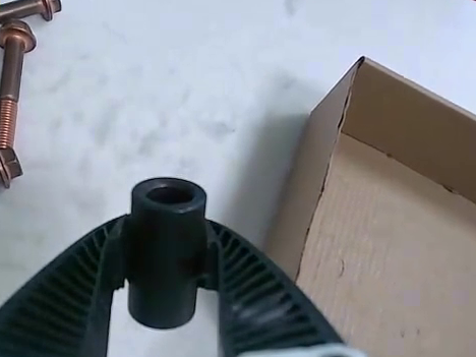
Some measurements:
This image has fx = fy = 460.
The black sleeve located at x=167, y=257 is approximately 22 mm in width.
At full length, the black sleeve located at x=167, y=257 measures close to 40 mm.
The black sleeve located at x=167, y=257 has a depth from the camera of 116 mm.
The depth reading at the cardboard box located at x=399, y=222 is 252 mm.
